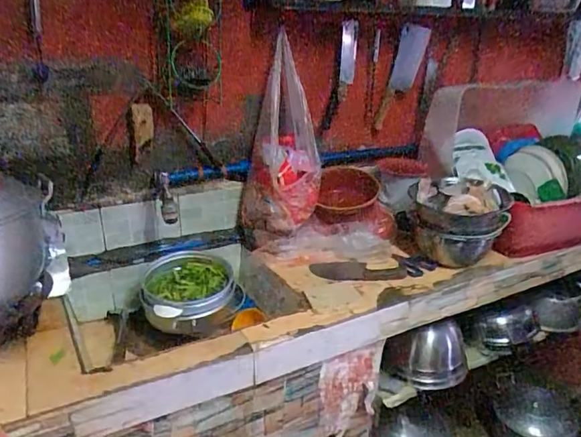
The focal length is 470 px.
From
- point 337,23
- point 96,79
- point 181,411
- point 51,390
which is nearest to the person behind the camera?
point 51,390

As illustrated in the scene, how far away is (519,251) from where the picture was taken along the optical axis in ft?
4.448

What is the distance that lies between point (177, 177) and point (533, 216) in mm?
973

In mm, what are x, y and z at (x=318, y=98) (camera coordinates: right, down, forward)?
(125, -523, 2077)

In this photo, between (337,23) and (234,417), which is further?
(337,23)

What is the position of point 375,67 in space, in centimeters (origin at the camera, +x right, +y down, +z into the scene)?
(28.9, -51.5, 161.8)

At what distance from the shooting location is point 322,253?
1.340 meters

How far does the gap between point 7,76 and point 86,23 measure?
0.672 ft

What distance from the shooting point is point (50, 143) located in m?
1.122

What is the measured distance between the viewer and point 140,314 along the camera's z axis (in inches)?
46.74

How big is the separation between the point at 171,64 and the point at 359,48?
2.219 feet

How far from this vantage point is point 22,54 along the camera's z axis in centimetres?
103.0

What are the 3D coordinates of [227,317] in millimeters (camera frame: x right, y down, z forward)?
(-157, 248, 1192)

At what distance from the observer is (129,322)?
1.192 metres

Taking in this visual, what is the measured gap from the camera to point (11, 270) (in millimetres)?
916

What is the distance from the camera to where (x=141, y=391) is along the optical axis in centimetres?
85.8

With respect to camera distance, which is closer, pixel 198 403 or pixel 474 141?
pixel 198 403

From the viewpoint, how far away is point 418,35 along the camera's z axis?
162.2 cm

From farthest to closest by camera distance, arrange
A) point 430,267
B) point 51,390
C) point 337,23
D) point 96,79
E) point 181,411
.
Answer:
point 337,23 > point 430,267 > point 96,79 > point 181,411 > point 51,390

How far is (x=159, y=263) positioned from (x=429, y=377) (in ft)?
2.632

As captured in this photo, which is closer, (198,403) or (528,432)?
(198,403)

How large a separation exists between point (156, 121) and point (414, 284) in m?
0.769

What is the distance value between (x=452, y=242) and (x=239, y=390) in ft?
2.117
